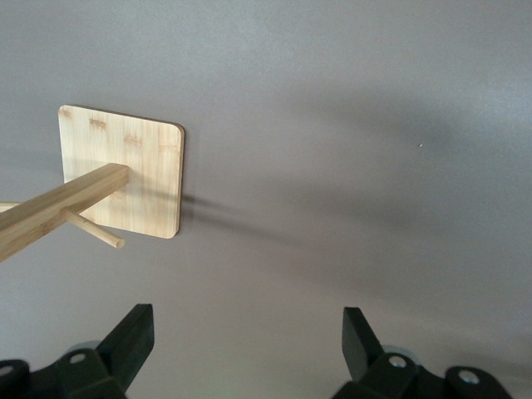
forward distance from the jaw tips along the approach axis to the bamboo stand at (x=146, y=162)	25.3cm
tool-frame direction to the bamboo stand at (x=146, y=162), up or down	up
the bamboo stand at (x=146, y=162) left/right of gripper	left
